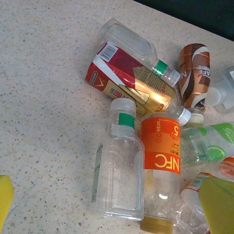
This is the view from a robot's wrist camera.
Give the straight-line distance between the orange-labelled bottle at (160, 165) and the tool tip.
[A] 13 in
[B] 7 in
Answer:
B
